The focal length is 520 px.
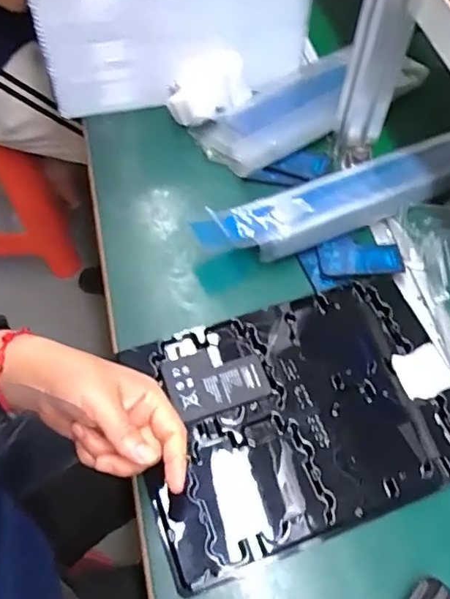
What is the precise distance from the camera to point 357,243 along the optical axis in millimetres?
559

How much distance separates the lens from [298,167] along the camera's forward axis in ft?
2.042

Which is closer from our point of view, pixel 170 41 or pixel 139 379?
pixel 139 379

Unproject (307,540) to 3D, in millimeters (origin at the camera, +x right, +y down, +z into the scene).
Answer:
(66, 190, 403)

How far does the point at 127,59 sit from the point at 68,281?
81.1cm

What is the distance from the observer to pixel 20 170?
4.065ft

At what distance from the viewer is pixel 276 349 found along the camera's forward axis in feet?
1.605

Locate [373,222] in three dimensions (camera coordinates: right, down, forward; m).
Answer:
(0.166, -0.085, 0.579)

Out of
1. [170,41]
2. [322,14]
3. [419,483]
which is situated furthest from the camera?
[322,14]

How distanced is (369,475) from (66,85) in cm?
54.0

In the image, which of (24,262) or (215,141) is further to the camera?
(24,262)

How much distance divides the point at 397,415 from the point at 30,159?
1074 mm

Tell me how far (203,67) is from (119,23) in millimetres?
103

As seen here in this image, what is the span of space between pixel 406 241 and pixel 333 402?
0.229 meters

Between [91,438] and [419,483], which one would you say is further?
[419,483]

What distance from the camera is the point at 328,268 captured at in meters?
0.544

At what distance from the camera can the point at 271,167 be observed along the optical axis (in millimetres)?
626

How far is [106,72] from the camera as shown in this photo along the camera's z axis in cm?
63.9

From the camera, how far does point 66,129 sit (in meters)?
0.950

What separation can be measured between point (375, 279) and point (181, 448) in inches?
10.77

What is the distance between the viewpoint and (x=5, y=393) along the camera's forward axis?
0.391 m

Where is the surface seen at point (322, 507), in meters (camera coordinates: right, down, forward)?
(0.080, 0.170, 0.419)

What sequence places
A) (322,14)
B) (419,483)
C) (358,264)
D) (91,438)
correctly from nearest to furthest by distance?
1. (91,438)
2. (419,483)
3. (358,264)
4. (322,14)
